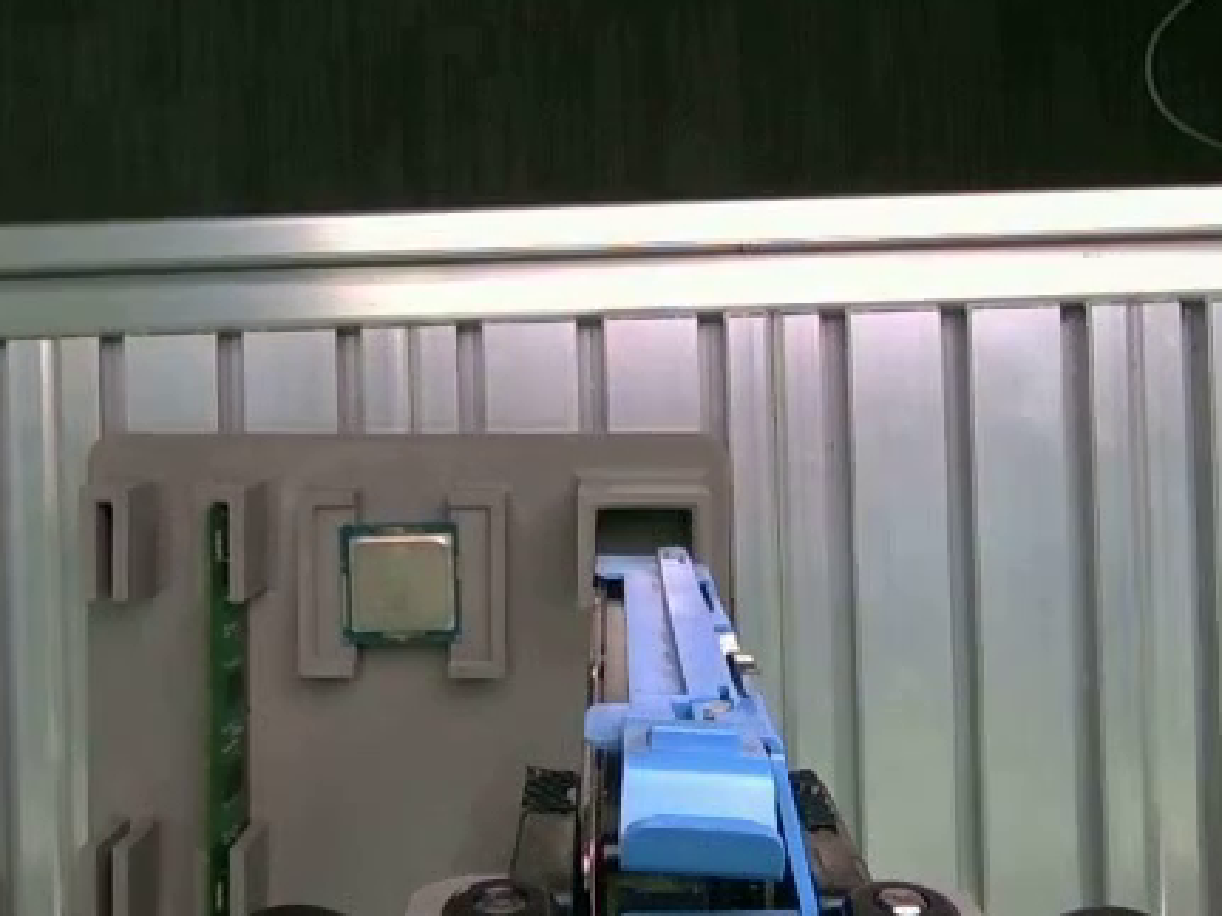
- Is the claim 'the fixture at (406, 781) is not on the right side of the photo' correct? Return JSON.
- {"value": "yes"}
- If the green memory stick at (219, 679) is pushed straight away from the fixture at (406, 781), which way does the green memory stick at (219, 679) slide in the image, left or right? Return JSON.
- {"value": "left"}
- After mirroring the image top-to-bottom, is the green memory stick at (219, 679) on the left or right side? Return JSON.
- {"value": "left"}
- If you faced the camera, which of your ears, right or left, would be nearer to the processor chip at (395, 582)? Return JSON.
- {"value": "right"}
